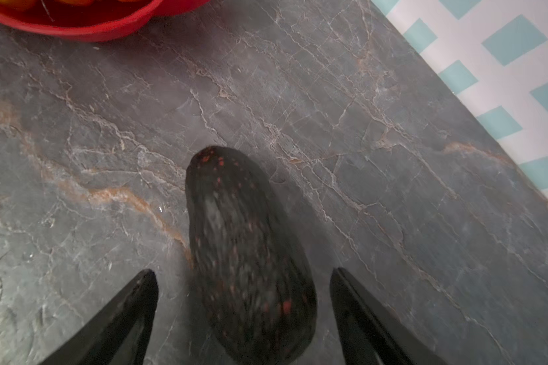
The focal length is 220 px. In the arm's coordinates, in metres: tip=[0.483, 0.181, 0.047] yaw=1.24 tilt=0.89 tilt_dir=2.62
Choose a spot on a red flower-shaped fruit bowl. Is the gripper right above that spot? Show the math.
Red flower-shaped fruit bowl: pixel (104, 28)
Going straight down, the gripper lands at: (240, 284)
Gap right in the picture ≈ -0.069 m
Gap up in the picture ≈ 0.101 m
Picture right, in the arm's axes = (cos(yaw), sin(yaw)) = (cos(1.24), sin(1.24)) = (0.325, 0.946)
Picture up, in the arm's axes = (-sin(yaw), cos(yaw)) = (-0.946, 0.325)
Move = gap right × picture right + gap up × picture up = -0.069 × (0.325, 0.946) + 0.101 × (-0.946, 0.325) = (-0.118, -0.032) m
New position = tip + move = (0.483, 0.181) + (-0.118, -0.032) = (0.365, 0.149) m
Length of the move = √((-0.118)² + (-0.032)²) = 0.122 m
Lined up (within 0.02 m)? 0.122 ≥ 0.02, so no
